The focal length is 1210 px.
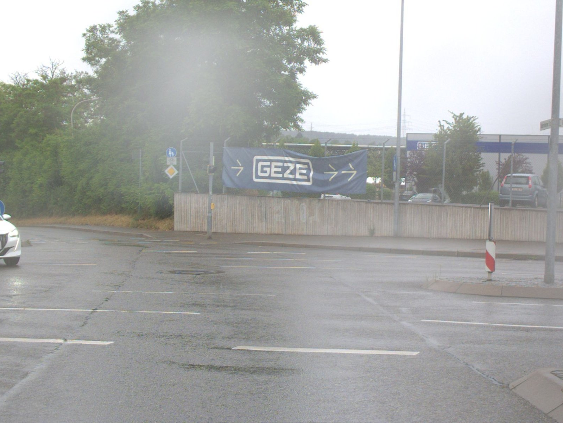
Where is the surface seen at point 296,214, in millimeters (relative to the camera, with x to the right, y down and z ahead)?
(523, 115, 43029)

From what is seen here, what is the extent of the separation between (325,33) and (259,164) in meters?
8.66

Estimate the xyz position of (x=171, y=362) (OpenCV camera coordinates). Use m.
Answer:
(-1.02, 1.38, 11.17)

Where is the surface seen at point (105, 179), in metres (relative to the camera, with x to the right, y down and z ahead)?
(-9.90, -1.81, 67.86)

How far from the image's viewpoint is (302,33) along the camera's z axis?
50854 millimetres

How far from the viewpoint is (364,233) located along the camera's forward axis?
134ft

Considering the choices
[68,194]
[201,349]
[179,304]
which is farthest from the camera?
[68,194]

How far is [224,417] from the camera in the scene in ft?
26.5

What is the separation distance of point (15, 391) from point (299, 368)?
2.59 meters

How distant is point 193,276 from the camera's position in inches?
872

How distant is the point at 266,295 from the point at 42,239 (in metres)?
20.9

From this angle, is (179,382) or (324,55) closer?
(179,382)

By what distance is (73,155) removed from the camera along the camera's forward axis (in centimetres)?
7660

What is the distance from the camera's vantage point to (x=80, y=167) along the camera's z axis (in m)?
74.7

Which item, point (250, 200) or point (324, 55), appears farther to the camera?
point (324, 55)

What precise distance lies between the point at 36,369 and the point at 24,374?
0.40 meters

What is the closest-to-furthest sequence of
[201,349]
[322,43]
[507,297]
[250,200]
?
[201,349]
[507,297]
[250,200]
[322,43]

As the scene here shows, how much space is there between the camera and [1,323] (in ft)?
46.7

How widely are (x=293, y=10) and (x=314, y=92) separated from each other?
516 cm

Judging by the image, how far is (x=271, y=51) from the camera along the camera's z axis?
48.2m

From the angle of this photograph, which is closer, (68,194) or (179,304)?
(179,304)

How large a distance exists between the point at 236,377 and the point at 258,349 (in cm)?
185

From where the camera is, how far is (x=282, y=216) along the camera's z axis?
143 feet
